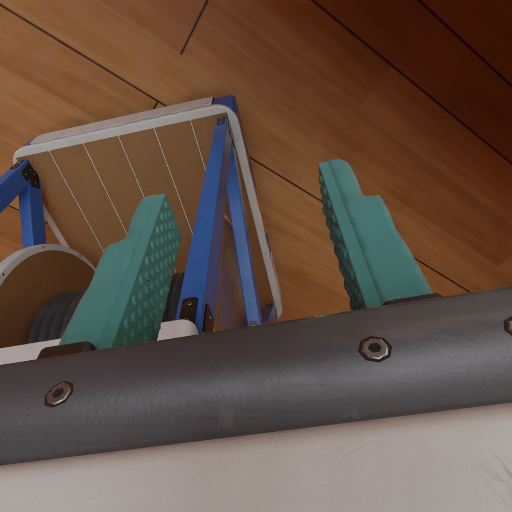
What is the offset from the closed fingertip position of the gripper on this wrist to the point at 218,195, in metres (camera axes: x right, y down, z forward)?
(-0.053, -0.071, 0.459)

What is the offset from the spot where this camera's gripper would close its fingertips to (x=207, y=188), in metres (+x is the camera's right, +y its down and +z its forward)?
(-0.072, -0.085, 0.475)

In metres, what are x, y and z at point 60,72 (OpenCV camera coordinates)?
(-0.478, -0.449, 0.982)

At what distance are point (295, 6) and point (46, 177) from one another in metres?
0.712

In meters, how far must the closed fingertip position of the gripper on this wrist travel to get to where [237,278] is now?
0.762

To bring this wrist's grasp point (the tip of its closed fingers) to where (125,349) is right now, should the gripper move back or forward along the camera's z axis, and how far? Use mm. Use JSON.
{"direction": "back", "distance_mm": 82}

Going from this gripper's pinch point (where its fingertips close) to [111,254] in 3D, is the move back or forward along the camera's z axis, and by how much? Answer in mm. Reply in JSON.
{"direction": "back", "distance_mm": 31}

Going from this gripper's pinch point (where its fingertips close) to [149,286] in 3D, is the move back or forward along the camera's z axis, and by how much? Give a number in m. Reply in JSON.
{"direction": "back", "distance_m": 0.034}

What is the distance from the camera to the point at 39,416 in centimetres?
6.2

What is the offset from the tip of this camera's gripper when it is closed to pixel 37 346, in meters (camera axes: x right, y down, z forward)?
(-0.202, 0.106, 0.227)

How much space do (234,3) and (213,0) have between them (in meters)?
0.047

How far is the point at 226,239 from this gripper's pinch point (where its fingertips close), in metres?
0.708

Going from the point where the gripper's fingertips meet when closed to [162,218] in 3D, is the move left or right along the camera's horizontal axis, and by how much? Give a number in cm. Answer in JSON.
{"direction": "left", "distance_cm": 2.9}

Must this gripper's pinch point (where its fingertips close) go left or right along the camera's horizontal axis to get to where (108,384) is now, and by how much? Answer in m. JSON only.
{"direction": "left", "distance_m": 0.020}

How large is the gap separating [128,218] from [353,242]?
40.37 inches

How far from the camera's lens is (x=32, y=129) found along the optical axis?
1.065 meters

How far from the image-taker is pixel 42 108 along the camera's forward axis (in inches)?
40.66

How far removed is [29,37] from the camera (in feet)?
3.070

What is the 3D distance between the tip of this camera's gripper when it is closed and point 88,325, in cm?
7.6

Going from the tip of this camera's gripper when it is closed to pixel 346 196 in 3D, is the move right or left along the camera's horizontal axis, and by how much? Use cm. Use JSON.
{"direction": "right", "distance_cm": 3.1}
